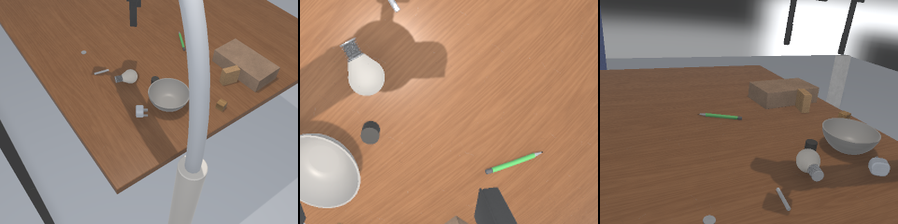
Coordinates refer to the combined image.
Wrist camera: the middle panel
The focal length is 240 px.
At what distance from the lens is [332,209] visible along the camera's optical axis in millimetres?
410

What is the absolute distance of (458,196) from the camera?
0.460m

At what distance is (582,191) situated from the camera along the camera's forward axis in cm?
57.2

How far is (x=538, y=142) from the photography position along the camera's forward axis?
18.08 inches

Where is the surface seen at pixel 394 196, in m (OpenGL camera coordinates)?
(-0.101, -0.164, -0.426)

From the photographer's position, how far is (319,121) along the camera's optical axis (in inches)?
13.49

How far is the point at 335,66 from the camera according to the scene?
0.319 metres

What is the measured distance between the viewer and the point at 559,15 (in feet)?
1.234

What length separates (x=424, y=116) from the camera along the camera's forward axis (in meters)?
0.382
